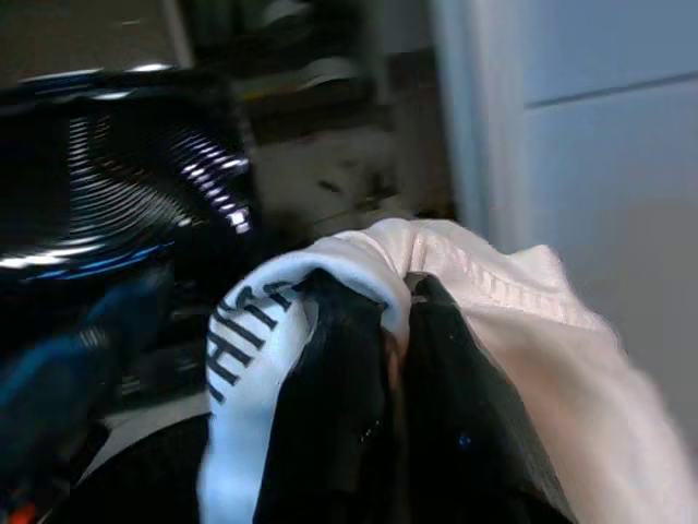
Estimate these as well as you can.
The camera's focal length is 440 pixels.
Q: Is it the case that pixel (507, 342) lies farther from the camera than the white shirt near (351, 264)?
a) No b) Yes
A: b
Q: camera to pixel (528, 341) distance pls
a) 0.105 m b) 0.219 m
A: a
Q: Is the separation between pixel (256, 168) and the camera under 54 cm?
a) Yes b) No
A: b
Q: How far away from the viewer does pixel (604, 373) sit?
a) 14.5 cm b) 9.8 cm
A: b
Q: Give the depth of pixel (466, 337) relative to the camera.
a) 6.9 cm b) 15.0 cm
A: a
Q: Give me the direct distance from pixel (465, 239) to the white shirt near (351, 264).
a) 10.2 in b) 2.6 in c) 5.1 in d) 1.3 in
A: b
